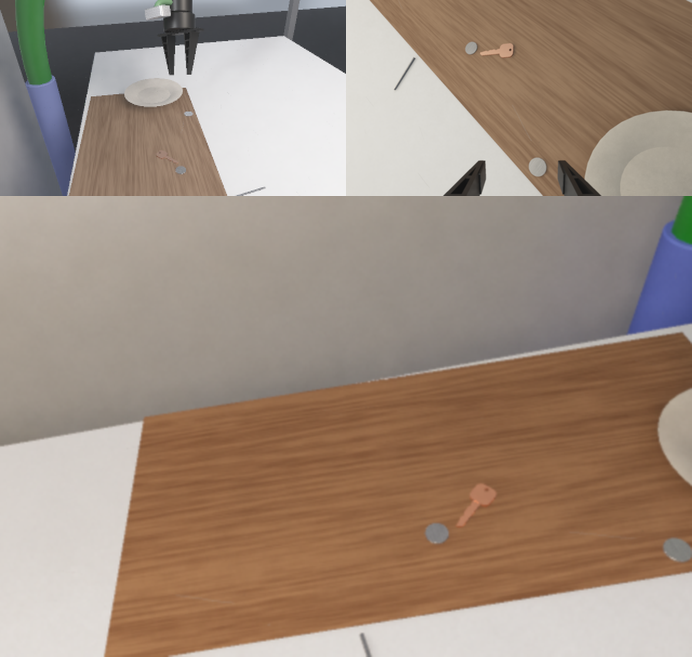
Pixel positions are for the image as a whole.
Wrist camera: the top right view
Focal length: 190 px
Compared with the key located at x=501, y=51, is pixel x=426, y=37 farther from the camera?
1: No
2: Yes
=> 2: Yes
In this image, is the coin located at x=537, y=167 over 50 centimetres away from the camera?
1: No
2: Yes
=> 1: No
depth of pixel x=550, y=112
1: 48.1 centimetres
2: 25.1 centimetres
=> 2: 25.1 centimetres
